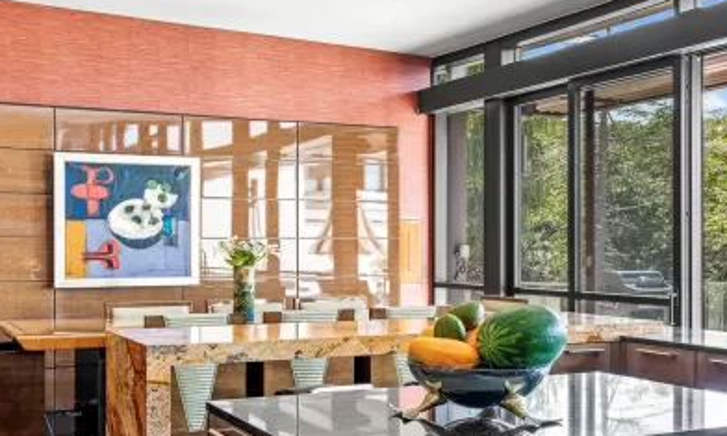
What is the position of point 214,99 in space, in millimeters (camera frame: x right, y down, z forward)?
(-1398, -1106, 8098)

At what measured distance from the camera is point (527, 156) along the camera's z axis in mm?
8083

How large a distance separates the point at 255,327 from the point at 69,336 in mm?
1580

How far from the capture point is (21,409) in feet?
17.2

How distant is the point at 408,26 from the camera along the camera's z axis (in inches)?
322

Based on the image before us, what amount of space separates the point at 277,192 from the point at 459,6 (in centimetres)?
232

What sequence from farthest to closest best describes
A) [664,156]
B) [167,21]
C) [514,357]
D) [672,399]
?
1. [167,21]
2. [664,156]
3. [672,399]
4. [514,357]

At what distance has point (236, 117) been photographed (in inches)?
316

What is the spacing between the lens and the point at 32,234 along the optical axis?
701 centimetres

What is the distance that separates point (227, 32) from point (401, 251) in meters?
2.80

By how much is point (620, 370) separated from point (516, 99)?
4.08m

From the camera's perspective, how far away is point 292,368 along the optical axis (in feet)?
16.9

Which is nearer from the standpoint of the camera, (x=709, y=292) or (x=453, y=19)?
(x=709, y=292)

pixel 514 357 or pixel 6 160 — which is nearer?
pixel 514 357

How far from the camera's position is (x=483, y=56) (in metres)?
8.72

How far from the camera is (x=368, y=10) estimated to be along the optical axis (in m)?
7.60

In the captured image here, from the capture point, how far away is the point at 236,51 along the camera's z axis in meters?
8.25

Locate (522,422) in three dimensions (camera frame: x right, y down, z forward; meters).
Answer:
(0.37, 0.48, 2.06)

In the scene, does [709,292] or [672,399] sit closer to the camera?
[672,399]

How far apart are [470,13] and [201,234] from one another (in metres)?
3.07

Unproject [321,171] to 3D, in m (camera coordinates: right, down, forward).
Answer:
(-0.41, -0.44, 8.36)

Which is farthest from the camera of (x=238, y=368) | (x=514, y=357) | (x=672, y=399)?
(x=238, y=368)

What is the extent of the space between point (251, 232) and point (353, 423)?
6.00m
